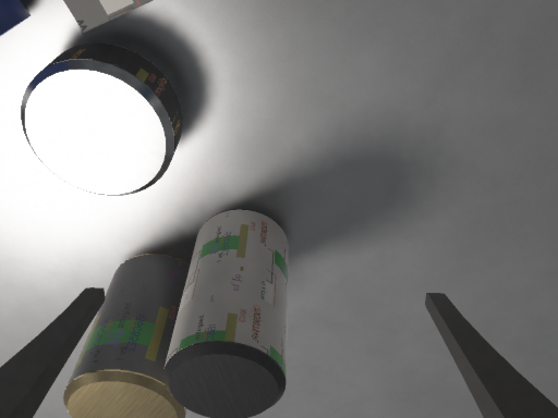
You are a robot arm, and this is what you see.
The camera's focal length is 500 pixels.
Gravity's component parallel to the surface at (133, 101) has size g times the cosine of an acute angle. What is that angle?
90°
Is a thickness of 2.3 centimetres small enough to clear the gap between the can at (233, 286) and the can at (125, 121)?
yes
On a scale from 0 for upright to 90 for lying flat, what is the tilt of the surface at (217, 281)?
0°
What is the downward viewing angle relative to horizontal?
54°
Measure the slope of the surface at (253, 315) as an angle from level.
90°
